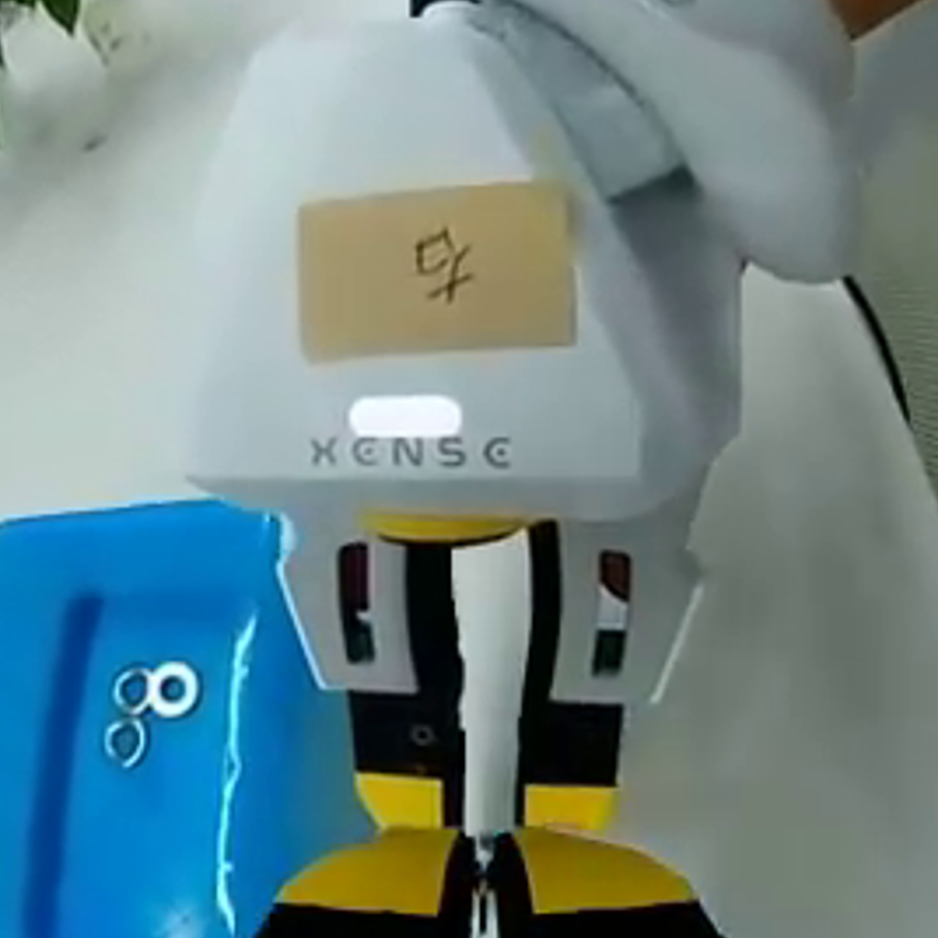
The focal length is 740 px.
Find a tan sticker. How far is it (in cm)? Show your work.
Pixel: (414, 267)
Edge pixels: (299, 281), (572, 261)
Apparent span = √((572 - 299)² + (281 - 261)²) = 274 px
Real span ≈ 2.5 cm
Depth = focal length × real span / apparent span = 740 × 2.5 / 274 = 6.8 cm
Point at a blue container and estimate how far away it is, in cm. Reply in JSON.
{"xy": [89, 887], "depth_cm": 20.4}
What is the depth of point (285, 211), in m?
0.065
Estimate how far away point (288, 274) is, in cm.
6.6
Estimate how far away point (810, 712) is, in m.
0.215
